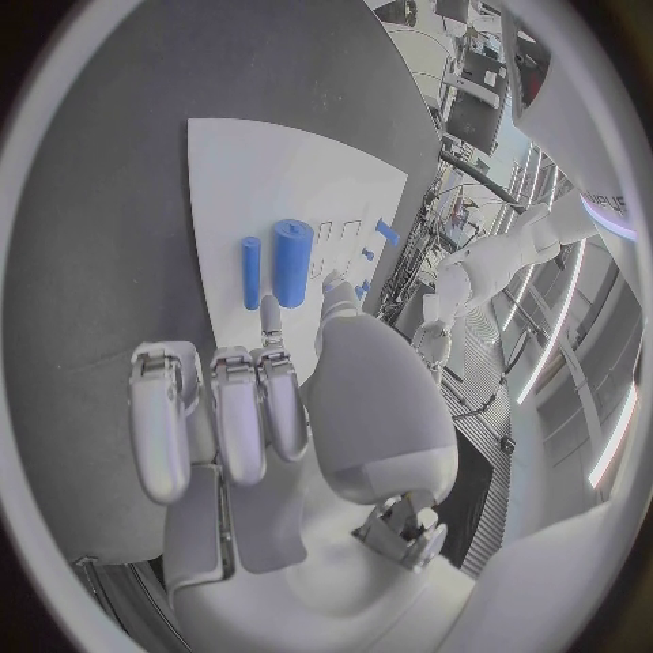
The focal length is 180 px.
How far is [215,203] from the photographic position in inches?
3.75

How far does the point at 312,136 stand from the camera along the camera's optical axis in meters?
0.119

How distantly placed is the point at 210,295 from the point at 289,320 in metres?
0.120

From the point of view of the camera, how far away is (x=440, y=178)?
1.814ft

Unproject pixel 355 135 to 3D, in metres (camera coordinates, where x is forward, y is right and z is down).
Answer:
(0.156, 0.039, -0.166)

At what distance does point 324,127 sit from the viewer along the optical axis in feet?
0.408

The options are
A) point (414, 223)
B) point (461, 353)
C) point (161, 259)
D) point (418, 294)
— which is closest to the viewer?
point (161, 259)

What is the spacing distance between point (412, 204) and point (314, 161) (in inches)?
17.48

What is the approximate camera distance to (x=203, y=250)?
106 millimetres

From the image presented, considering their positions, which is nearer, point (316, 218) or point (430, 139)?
point (316, 218)

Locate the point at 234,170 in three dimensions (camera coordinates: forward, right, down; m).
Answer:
(0.093, -0.053, -0.078)

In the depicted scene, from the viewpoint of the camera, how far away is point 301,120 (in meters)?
0.107

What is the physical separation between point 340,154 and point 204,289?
161 mm

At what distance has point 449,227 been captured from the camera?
0.971 meters

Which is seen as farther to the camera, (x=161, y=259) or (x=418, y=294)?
(x=418, y=294)

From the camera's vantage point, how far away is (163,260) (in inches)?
3.53

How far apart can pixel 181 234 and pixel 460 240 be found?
4.613 ft

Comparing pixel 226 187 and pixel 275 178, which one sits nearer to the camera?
pixel 226 187

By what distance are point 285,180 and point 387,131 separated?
18.8cm

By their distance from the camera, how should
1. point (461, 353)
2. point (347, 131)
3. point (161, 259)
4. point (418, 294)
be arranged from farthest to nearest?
1. point (418, 294)
2. point (461, 353)
3. point (347, 131)
4. point (161, 259)

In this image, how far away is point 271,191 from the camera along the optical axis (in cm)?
12.1

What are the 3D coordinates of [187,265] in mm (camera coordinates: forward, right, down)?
(105, -92, -33)

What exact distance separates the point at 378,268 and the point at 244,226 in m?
0.413
